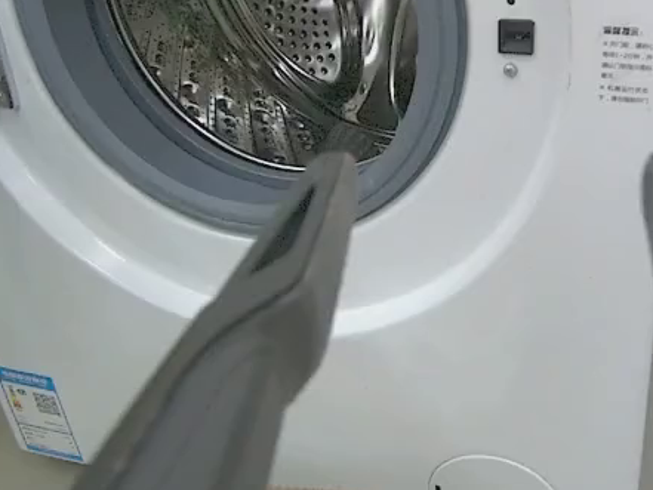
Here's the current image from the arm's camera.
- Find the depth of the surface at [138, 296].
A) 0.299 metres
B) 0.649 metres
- B) 0.649 metres
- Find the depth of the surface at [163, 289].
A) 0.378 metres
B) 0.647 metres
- B) 0.647 metres
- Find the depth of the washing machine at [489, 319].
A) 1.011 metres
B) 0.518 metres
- B) 0.518 metres
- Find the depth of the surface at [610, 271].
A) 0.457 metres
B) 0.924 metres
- A) 0.457 metres
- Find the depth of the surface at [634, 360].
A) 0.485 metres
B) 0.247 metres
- A) 0.485 metres
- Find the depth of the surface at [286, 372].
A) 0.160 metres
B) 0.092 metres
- B) 0.092 metres
